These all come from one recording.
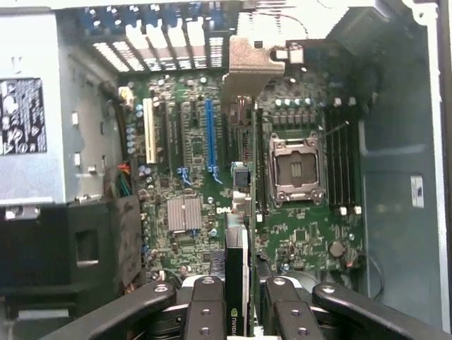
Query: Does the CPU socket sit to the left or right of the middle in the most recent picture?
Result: right
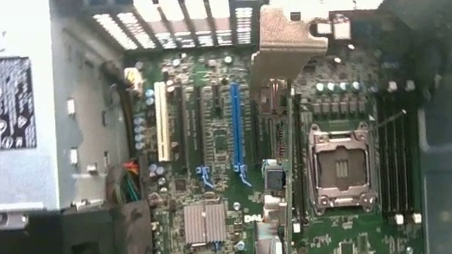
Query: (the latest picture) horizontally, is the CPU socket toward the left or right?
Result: right
